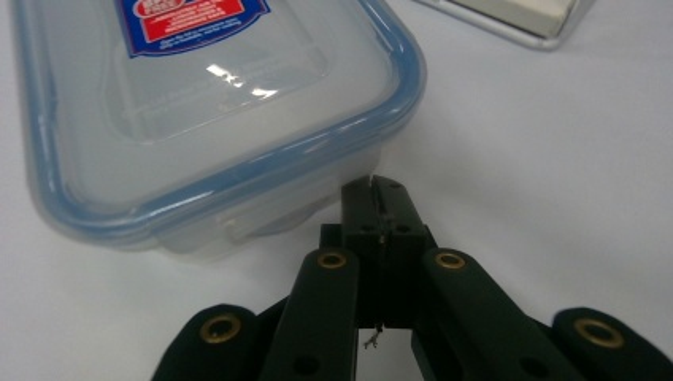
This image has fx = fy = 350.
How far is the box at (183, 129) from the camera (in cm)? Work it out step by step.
Actual size: about 14.2 cm
Endpoints: (24, 129), (400, 129)
Size in the image = 400 - 24 = 376 px
Distance from the camera = focal length * actual size / size in the image = 350 * 14.2 / 376 = 13.2 cm
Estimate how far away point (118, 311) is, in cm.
11.0
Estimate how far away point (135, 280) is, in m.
0.11
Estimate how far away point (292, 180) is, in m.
0.10
